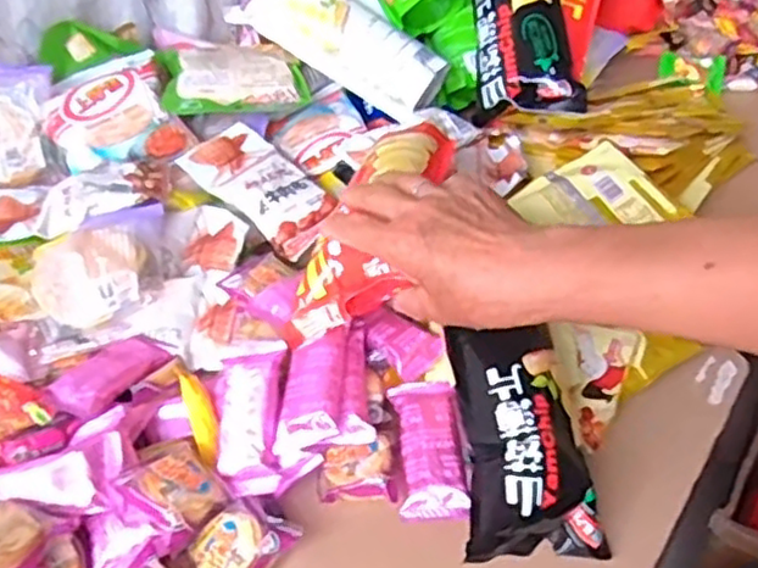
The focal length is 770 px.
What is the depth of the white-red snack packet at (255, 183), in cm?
64.8
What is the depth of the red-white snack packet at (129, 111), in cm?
68.1
